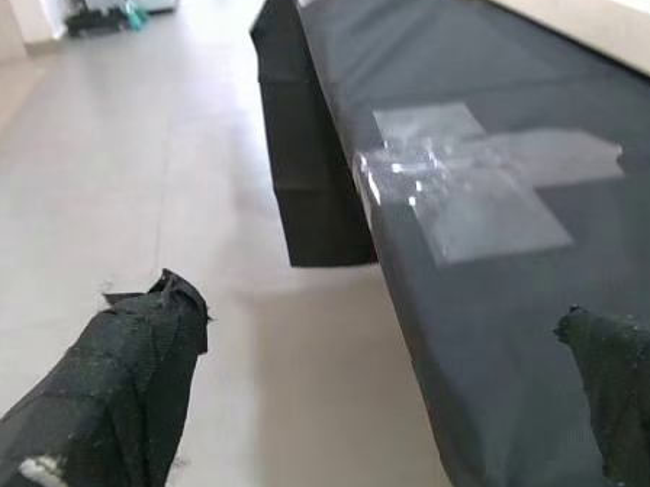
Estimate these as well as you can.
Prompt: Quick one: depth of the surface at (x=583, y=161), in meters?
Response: 0.285 meters

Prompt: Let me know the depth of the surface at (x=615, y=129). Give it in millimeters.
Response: 309 millimeters

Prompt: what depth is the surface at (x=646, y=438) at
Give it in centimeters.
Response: 7.7 centimeters

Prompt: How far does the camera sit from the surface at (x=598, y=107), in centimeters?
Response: 33.3 centimeters

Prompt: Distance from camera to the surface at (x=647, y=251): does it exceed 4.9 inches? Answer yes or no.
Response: yes

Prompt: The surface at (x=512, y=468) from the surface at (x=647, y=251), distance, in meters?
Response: 0.117 meters

